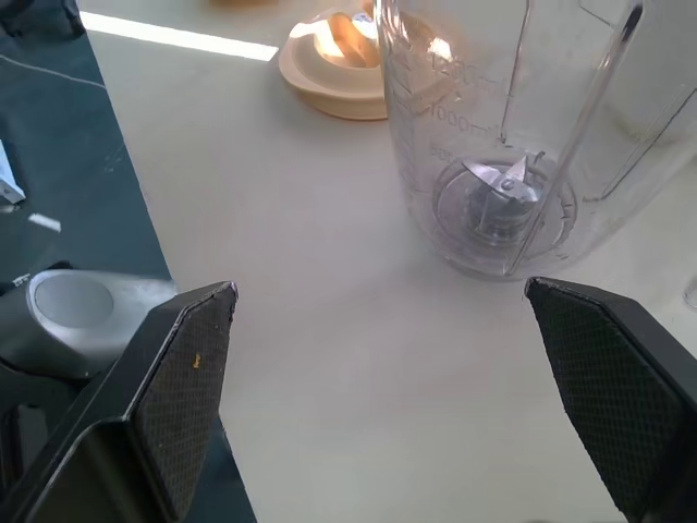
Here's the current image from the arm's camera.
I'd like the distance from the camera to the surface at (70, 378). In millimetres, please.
315
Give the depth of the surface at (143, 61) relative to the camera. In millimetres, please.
378
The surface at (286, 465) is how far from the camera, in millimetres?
186
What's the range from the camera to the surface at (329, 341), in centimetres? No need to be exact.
21
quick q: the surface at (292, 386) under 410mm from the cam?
yes
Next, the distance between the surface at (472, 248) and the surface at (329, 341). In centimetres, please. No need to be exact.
9
